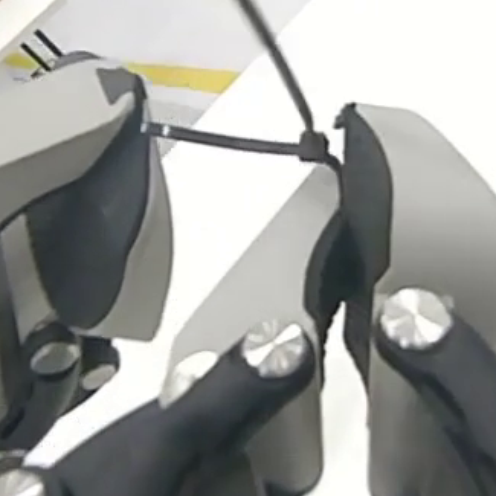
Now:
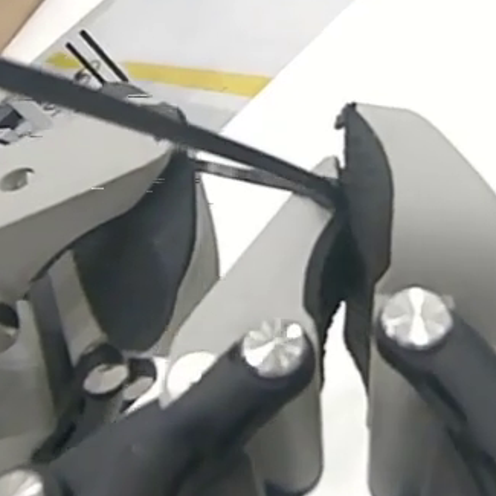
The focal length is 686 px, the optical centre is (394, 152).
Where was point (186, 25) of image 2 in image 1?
[145, 20]
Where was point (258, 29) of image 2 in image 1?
[219, 22]
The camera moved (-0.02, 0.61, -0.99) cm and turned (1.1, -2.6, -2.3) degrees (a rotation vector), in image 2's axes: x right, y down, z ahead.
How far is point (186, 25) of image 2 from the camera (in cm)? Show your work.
Same point in image 1: (145, 20)
Lens distortion: small
With the camera's turn undone = (145, 20) rotated by (-1.1, 2.6, 2.3) degrees = (186, 26)
Disparity in y = 26 - 25 = 1 px, too small to triangulate
Estimated depth ≈ 294.4 cm
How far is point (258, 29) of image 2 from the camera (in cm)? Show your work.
Same point in image 1: (219, 22)
Lens distortion: small
With the camera's turn undone = (219, 22) rotated by (-1.1, 2.6, 2.3) degrees = (257, 31)
Disparity in y = 31 - 29 = 2 px, too small to triangulate
Estimated depth ≈ 252.9 cm
